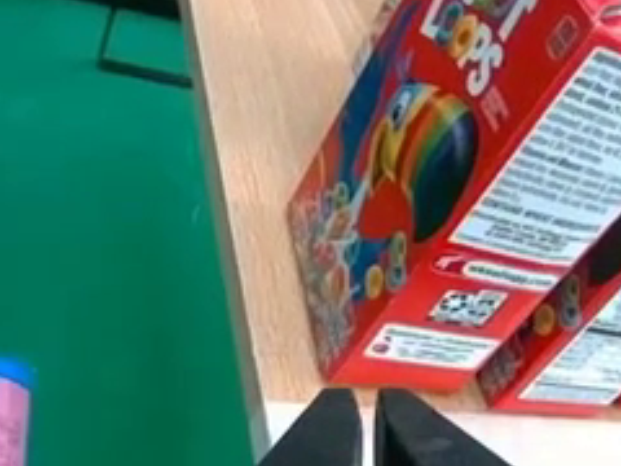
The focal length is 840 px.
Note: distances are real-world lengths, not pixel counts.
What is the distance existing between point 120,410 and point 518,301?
0.218 meters

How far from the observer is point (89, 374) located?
379 millimetres

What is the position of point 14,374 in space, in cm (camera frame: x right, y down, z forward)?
(-7.9, 3.8, 22.2)

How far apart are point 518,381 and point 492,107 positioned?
3.62 inches

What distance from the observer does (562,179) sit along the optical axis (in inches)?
7.25

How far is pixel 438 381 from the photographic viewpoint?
0.235 metres

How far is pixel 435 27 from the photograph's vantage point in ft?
0.690

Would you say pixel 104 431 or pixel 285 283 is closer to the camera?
pixel 285 283

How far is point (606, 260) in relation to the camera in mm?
215

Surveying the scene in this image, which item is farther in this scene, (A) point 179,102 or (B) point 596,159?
(A) point 179,102

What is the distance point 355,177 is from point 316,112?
100 mm

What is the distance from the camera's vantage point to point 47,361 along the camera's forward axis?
1.228 ft

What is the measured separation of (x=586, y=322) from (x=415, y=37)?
86mm

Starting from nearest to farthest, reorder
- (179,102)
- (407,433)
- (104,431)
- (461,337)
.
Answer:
(407,433), (461,337), (104,431), (179,102)

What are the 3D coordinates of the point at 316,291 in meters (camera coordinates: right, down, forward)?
(0.002, 0.017, 0.246)

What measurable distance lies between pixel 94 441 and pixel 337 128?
18.7 centimetres

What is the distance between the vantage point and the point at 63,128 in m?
0.491

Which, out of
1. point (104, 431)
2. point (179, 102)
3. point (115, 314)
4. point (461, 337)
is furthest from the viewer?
point (179, 102)

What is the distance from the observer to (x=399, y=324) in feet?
0.700

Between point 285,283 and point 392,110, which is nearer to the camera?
point 392,110

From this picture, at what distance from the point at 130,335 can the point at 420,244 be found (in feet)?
0.780

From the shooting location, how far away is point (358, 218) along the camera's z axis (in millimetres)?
229

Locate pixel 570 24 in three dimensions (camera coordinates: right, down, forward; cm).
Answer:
(5.0, -4.0, 16.6)
